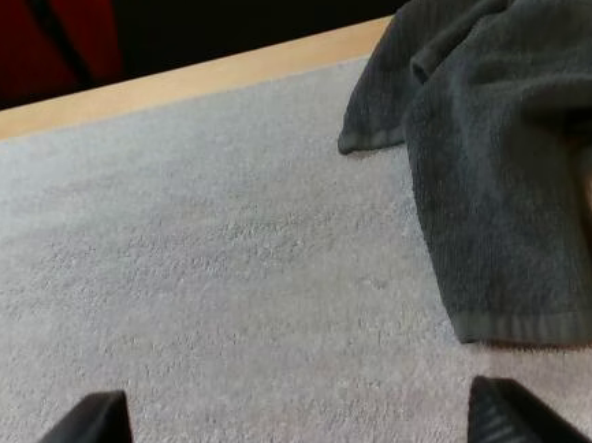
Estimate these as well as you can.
Quick one: depth of the spot at pixel (406, 198) in cm? Number only.
49.0

Estimate depth: the spot at pixel (576, 233). I need it in cm. Number only.
39.2

From this vantage point, how far off is the spot at pixel (570, 95) in cm? Number only.
43.5

What distance is the spot at pixel (387, 182) from the camera at in cm? Number only.
50.8

Please report the distance between the lens and the spot at pixel (563, 235). I need it in cm. Number only.
39.2

Which one is farther, camera-wise: the spot at pixel (256, 189) or the spot at pixel (378, 4)?
spot at pixel (378, 4)

